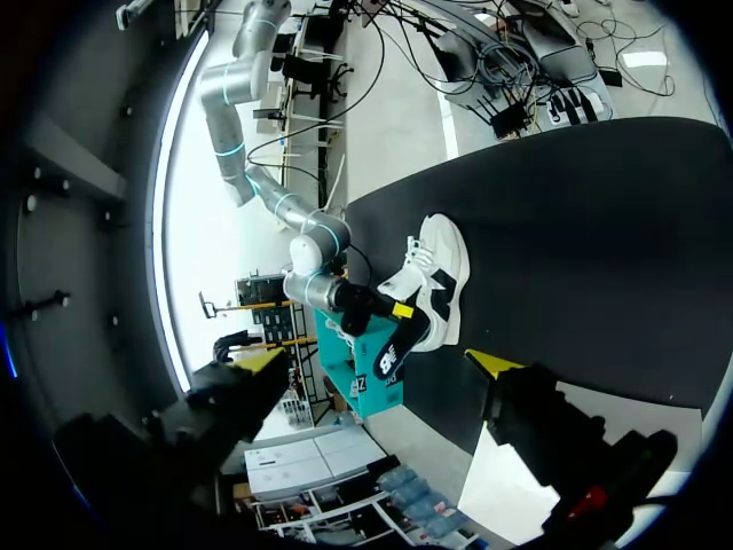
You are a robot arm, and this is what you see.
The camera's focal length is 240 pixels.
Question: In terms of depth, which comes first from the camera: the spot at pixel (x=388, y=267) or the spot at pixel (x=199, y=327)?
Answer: The spot at pixel (x=388, y=267).

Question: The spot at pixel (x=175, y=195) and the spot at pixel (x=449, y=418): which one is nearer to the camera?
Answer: The spot at pixel (x=449, y=418).

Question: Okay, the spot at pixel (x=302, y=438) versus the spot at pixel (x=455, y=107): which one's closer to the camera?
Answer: The spot at pixel (x=455, y=107).

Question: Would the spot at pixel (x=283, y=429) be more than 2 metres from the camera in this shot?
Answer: Yes.

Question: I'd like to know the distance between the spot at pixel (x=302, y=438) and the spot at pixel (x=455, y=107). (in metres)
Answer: Roughly 4.05 metres.

